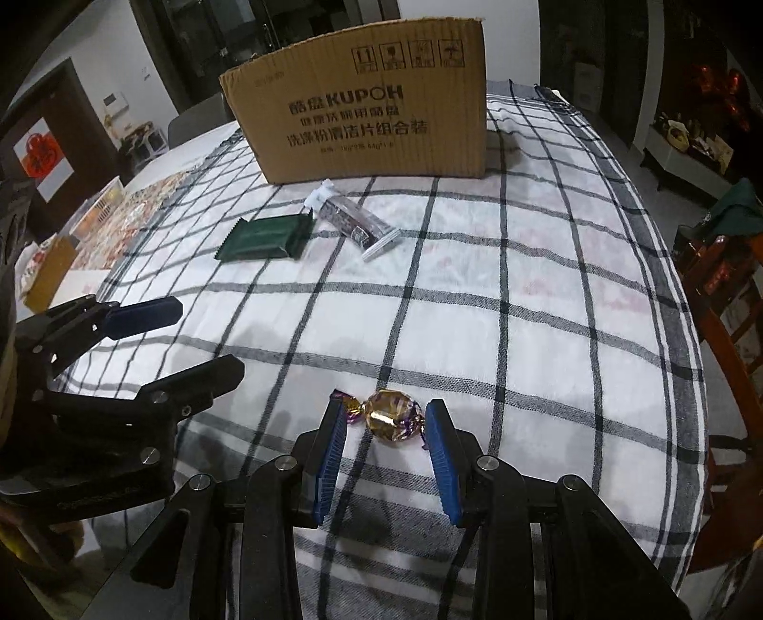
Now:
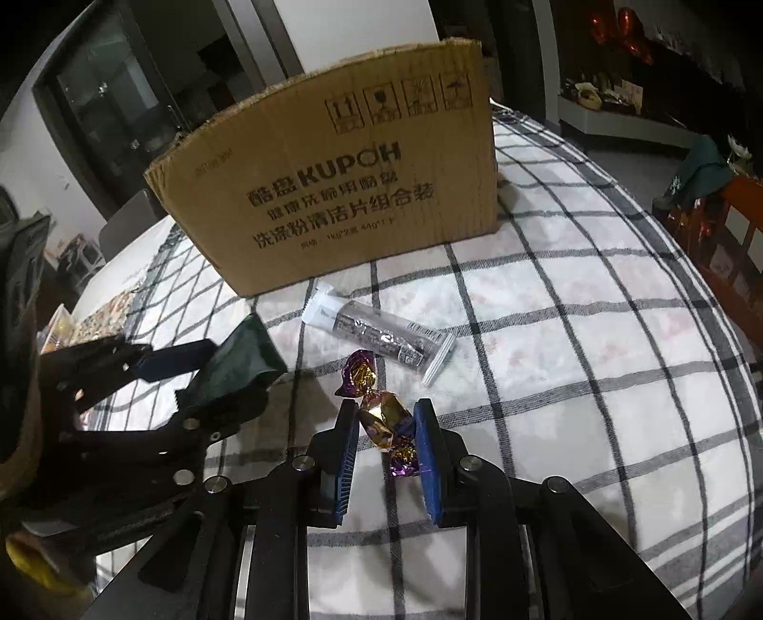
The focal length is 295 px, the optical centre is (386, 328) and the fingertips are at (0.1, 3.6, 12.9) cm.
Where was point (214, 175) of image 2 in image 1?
[268, 87]
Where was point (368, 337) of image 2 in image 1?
[338, 218]
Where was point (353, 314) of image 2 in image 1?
[336, 202]
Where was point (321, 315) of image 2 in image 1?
[316, 200]
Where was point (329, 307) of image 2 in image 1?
[323, 195]
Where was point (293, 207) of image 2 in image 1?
[319, 120]
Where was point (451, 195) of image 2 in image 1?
[442, 136]
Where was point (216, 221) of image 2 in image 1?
[263, 120]
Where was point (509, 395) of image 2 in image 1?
[422, 284]
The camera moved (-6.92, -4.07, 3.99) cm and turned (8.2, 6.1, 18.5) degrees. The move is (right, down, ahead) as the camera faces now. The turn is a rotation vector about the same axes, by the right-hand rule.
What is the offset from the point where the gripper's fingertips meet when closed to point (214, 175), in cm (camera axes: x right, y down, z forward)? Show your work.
Match in image 1: (268, 87)
Lens distortion: too large to triangulate
Depth: about 14.6 cm
Right of the camera: about -10.9 cm
Down from the camera: about -9.8 cm
Offset = (right, down, depth) - fingertips = (-10.9, -9.8, 14.6) - (0.1, 3.6, 12.9) = (-11.0, -13.4, 1.7) cm
Between the fingers? no
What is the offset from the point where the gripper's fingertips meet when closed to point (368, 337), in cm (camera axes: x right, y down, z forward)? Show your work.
Match in image 1: (338, 218)
Lens distortion: small
With the camera's turn undone = (338, 218) rotated by (-8.2, -6.1, -18.5) degrees = (282, 286)
Parallax in x = 282 - 368 = -86 px
Pixels from centre = 282 - 386 = -104 px
Depth = (focal length * move right - pixels from centre * move ahead) / parallax = (295 * (-6.92) - (-104) * 3.99) / (-86) = (-2041.4 - (-414.96)) / (-86) = -1626.44 / (-86) = 18.9 cm
Right of the camera = (x - centre x) * depth / focal length = (368 - 386) * 18.9 / 295 = -1.2 cm
Down from the camera = (y - centre y) * depth / focal length = (337 - 328) * 18.9 / 295 = 0.6 cm
Offset = (right, down, depth) - fingertips = (-1.2, 0.6, 18.9) - (0.1, 3.6, 12.9) = (-1.3, -3.0, 6.0) cm
Between the fingers? no
